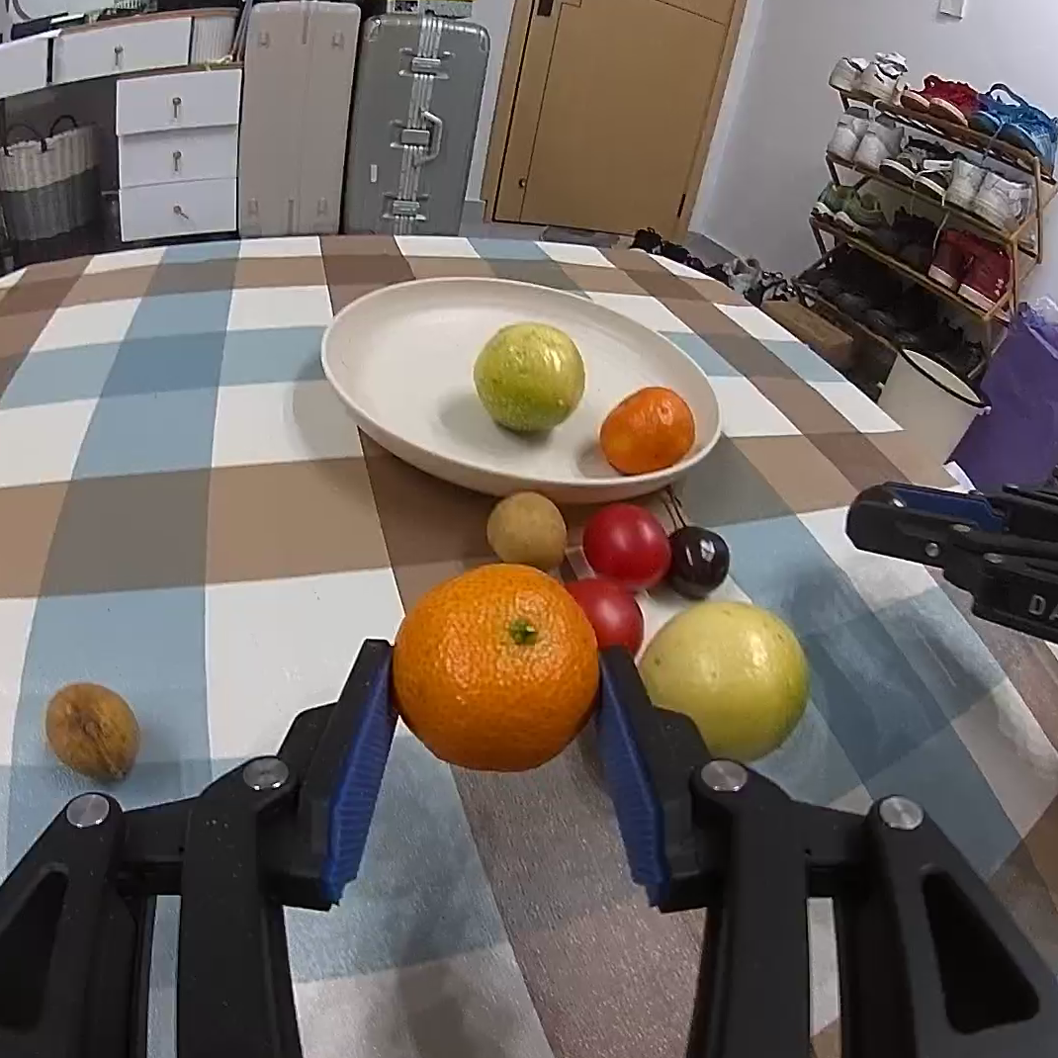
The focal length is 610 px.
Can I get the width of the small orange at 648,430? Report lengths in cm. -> ~5.2 centimetres
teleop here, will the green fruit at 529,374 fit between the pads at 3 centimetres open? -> no
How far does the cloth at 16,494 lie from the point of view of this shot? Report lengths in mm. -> ~226 millimetres
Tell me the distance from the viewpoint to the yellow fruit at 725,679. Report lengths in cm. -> ~16.8 centimetres
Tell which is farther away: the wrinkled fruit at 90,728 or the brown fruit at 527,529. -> the brown fruit
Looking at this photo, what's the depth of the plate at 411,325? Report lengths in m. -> ~0.385 metres
